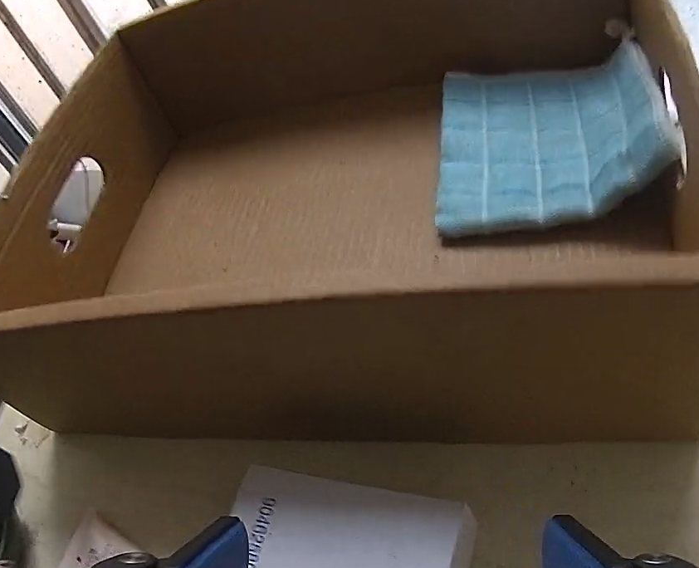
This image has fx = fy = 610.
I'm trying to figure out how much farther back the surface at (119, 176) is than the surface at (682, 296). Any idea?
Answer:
~11.3 in
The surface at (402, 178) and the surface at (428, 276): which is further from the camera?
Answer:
The surface at (402, 178)
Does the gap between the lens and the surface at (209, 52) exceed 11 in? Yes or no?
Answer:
Yes
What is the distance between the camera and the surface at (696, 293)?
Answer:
~6.0 in
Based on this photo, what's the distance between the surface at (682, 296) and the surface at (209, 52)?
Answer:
~15.1 in
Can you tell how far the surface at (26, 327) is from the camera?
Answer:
~9.5 in
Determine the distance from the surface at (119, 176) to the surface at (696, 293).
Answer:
~15.9 in
